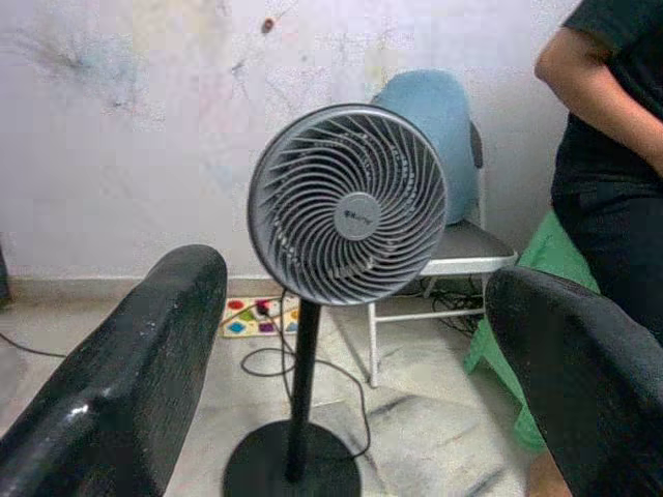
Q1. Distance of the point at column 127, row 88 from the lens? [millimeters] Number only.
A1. 1081

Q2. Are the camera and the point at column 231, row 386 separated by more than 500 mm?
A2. yes

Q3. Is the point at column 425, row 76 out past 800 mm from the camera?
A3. yes

